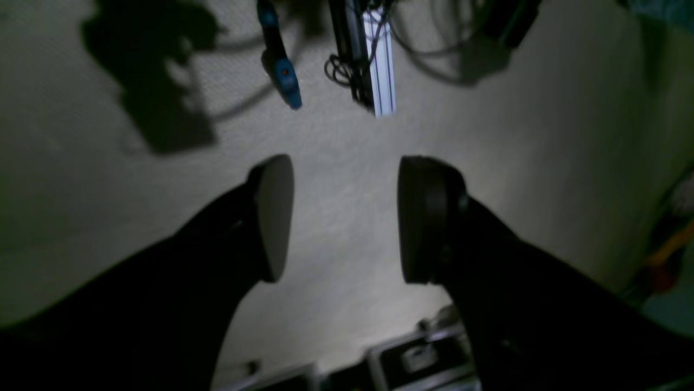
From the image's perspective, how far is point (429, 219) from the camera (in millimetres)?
82

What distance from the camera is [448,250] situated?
83mm

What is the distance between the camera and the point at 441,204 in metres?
0.082
